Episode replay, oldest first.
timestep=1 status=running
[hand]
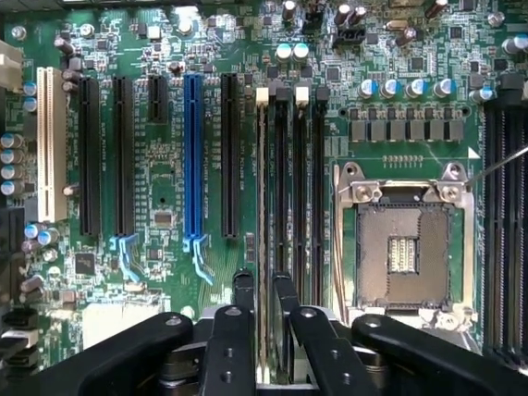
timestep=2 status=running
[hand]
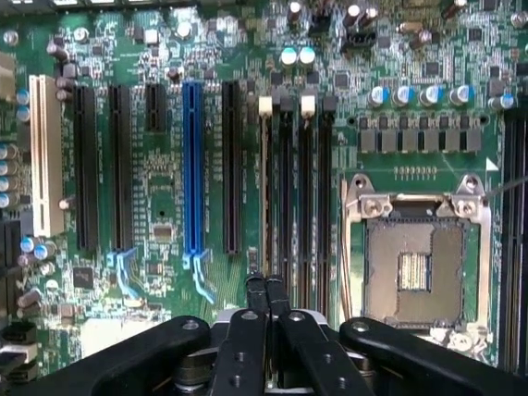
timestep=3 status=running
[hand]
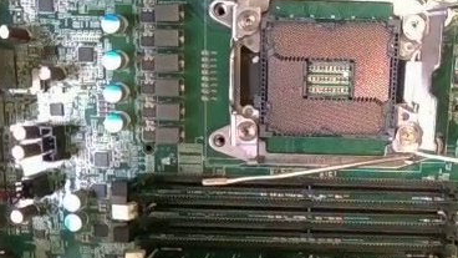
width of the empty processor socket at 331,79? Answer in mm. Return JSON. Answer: {"answer_mm": 56}
